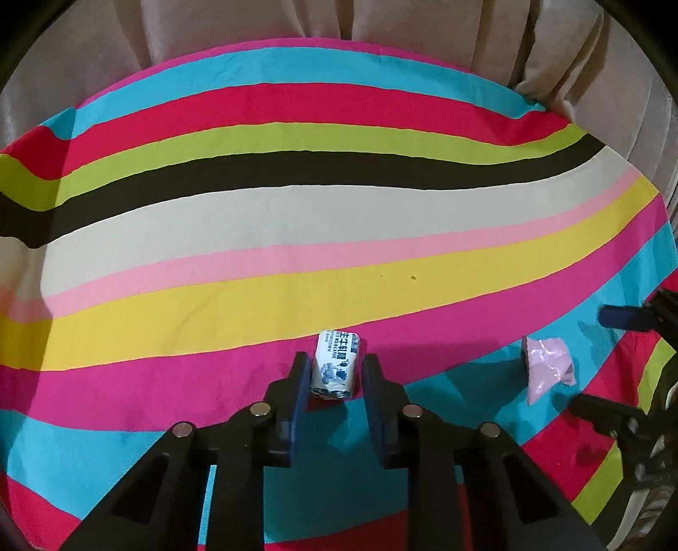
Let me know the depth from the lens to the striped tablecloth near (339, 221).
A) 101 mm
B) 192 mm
B

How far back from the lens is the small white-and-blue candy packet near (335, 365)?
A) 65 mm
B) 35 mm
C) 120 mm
C

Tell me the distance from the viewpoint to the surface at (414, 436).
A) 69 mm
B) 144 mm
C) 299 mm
A

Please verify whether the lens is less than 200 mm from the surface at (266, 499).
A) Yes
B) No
A

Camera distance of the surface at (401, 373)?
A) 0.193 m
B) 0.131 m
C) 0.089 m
B

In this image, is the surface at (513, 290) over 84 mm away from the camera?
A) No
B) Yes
B

